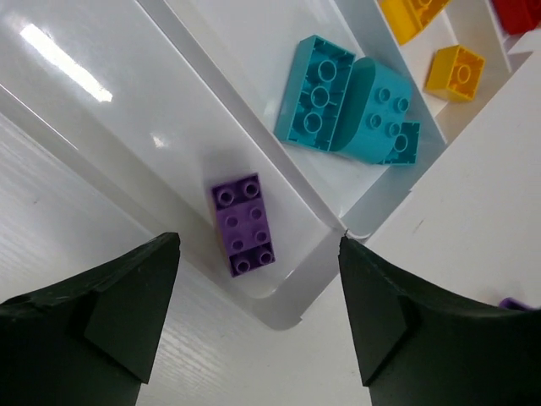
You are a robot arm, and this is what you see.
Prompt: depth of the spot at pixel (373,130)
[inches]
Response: The depth is 8.1 inches.

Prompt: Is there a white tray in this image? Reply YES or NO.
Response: YES

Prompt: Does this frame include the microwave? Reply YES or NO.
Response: NO

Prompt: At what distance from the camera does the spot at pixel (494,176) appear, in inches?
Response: About 12.8 inches from the camera.

